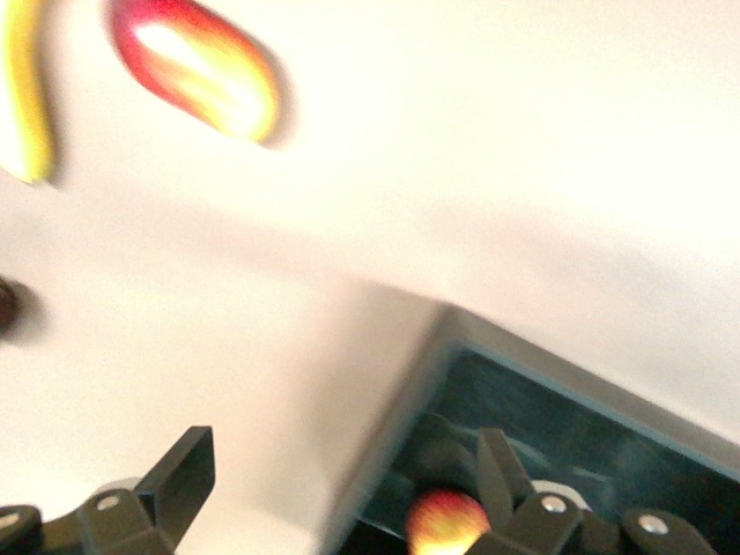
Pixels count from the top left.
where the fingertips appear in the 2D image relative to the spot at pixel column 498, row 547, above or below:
above
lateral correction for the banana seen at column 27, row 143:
left
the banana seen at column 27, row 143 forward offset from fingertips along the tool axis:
171 mm
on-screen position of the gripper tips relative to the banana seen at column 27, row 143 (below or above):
below
